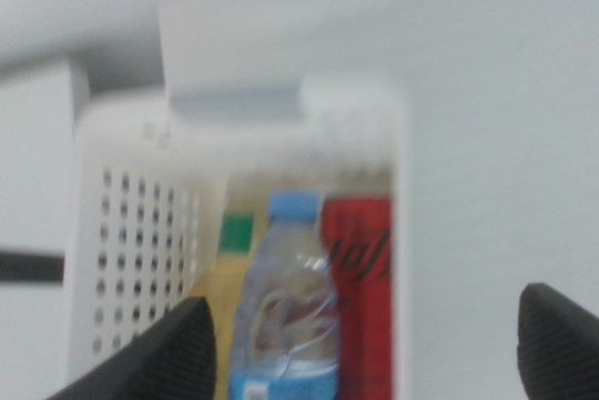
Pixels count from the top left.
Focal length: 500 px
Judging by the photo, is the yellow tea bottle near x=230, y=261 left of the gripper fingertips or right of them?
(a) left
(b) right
(a)

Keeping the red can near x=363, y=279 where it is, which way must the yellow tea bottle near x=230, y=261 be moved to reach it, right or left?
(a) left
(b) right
(b)

